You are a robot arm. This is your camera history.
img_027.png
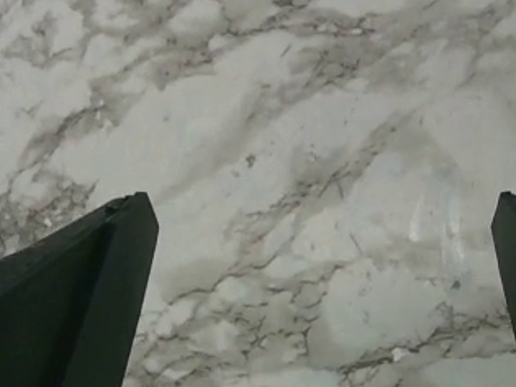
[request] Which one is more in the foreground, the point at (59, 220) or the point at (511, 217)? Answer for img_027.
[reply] The point at (511, 217)
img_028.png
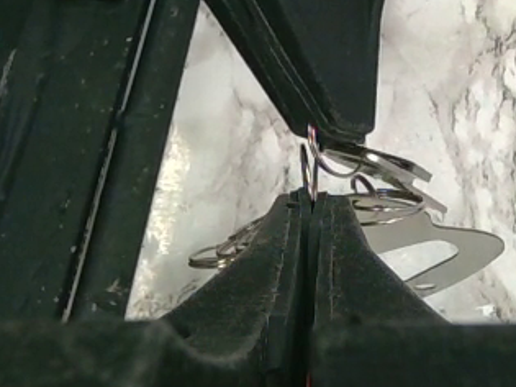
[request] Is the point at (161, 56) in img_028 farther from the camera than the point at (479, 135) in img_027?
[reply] Yes
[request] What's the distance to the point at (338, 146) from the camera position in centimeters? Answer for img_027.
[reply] 33 centimetres
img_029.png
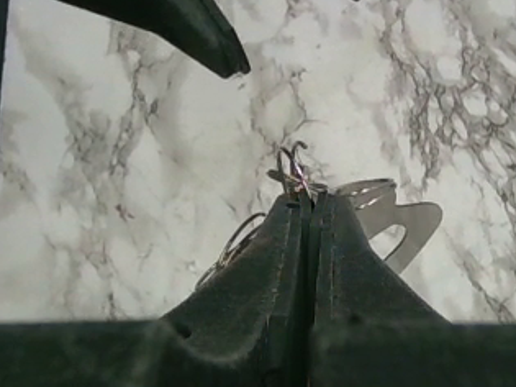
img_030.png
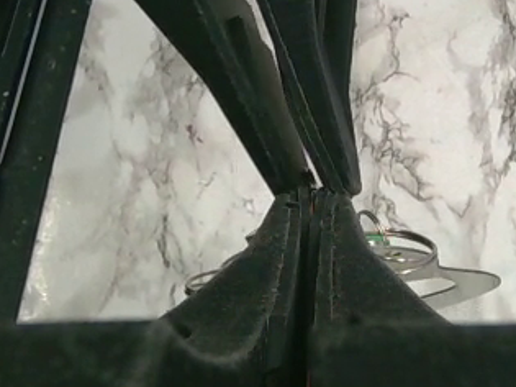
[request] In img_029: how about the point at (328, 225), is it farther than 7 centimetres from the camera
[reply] Yes
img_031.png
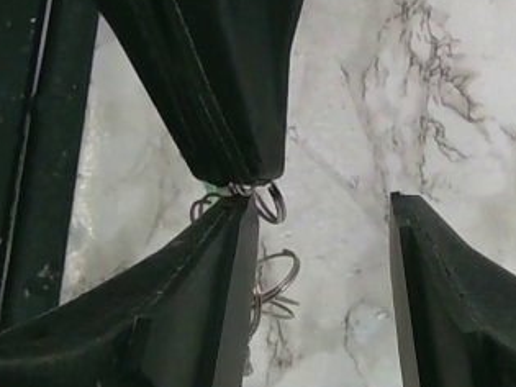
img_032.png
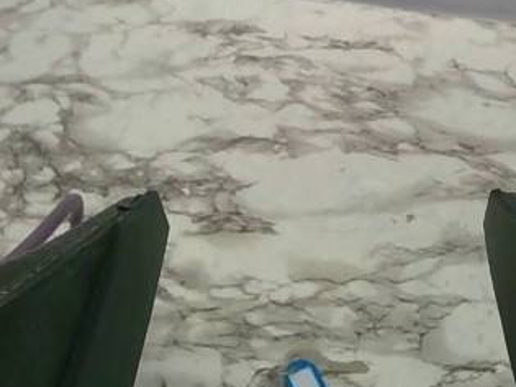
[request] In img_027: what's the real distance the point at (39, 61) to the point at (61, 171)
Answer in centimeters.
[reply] 9 centimetres
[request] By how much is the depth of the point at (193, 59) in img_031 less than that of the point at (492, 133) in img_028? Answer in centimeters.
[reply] 23 centimetres
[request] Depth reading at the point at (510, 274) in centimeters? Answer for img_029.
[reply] 43 centimetres
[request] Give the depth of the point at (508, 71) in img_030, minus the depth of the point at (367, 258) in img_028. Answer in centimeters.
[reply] 35 centimetres
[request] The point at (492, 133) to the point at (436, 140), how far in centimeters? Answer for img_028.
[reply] 3 centimetres
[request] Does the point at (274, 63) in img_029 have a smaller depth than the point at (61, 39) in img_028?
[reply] No
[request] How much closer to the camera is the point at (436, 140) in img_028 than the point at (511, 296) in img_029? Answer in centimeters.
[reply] 7 centimetres
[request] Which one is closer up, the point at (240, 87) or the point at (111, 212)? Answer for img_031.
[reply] The point at (240, 87)
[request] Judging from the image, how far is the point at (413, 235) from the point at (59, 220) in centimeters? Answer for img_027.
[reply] 27 centimetres
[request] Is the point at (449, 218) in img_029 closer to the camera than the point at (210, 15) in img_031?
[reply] No
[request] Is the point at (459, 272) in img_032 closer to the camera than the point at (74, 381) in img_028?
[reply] No
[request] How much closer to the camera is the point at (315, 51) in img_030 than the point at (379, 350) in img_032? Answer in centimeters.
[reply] 28 centimetres
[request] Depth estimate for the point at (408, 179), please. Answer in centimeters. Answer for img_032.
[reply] 52 centimetres
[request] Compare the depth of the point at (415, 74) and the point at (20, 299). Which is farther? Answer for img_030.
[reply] The point at (415, 74)
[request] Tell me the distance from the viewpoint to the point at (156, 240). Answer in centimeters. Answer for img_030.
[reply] 38 centimetres
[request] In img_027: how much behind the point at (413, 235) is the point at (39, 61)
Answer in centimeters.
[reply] 19 centimetres
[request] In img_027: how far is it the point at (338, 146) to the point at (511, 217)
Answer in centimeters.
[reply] 20 centimetres
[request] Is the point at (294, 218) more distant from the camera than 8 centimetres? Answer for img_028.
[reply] Yes
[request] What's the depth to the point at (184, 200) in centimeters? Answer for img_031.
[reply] 36 centimetres
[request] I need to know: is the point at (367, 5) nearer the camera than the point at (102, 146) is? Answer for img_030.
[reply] No
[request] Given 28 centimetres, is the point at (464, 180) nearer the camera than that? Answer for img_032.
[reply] No
